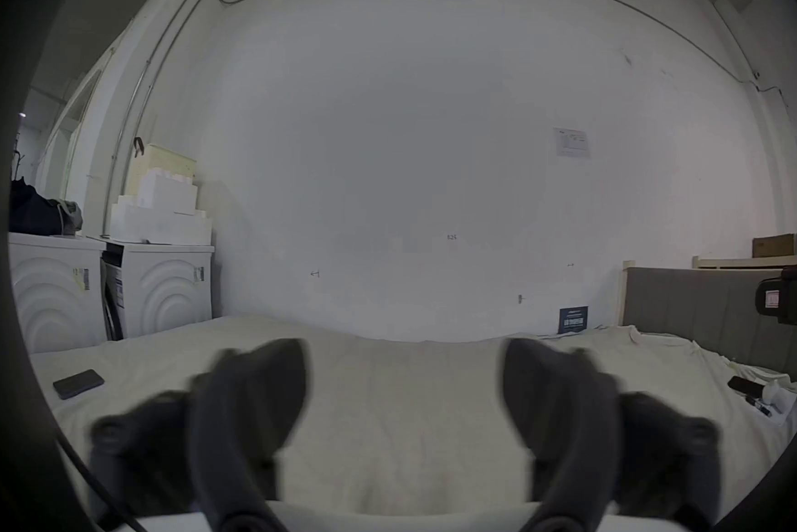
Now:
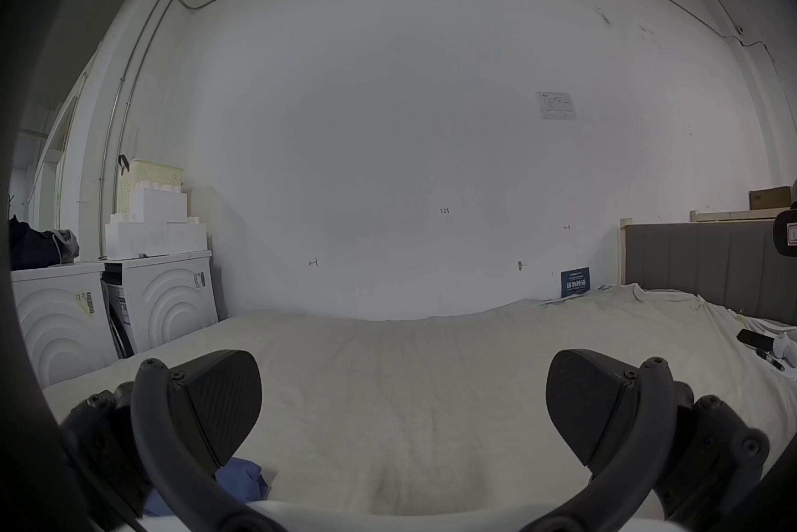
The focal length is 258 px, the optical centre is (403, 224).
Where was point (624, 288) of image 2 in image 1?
[620, 329]
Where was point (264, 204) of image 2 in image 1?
[273, 208]
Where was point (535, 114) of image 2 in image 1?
[550, 150]
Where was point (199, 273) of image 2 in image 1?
[199, 267]
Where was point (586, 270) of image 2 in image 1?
[585, 309]
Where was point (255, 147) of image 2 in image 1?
[271, 150]
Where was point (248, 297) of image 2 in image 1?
[245, 297]
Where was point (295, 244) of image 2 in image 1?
[298, 252]
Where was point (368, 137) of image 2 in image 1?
[384, 155]
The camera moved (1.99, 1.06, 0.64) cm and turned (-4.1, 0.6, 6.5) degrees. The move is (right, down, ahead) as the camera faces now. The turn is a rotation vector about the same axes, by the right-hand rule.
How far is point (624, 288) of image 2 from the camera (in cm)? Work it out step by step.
Same point in image 1: (620, 329)
Lens distortion: too large to triangulate
Depth ≈ 91.0 cm
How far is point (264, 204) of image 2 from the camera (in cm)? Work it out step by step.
Same point in image 1: (273, 208)
Lens distortion: too large to triangulate
Depth ≈ 124.1 cm
